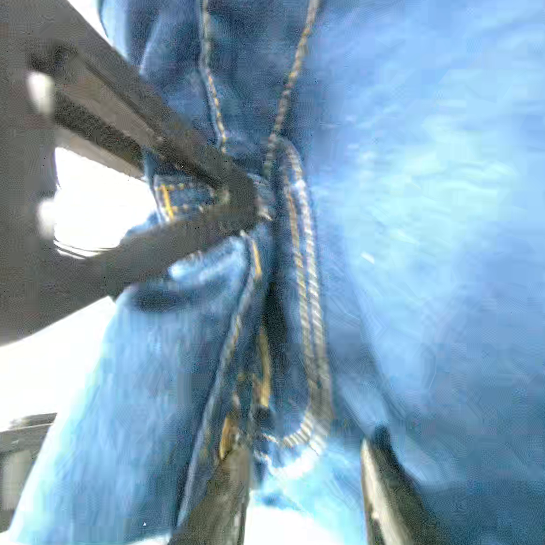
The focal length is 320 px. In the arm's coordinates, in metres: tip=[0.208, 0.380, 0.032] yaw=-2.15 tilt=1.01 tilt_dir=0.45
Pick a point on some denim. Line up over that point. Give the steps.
Denim: at (509, 156)
Where the gripper would land: (332, 450)
Offset right in the image ≈ 0.051 m
Offset up in the image ≈ 0.073 m
Image right, in the arm's axes = (cos(yaw), sin(yaw)) = (cos(-2.15), sin(-2.15)) = (-0.547, -0.837)
Image up, in the arm's axes = (-sin(yaw), cos(yaw)) = (0.837, -0.547)
Move = offset right · image right + offset up · image up = 0.051 · (-0.547, -0.837) + 0.073 · (0.837, -0.547) = (0.033, -0.083) m
Target = tip + move = (0.208, 0.380) + (0.033, -0.083) = (0.241, 0.297) m
Distance to move = √(0.033² + (-0.083)²) = 0.089 m
Lined up to begin with (within 0.02 m)? 0.089 ≥ 0.02, so no
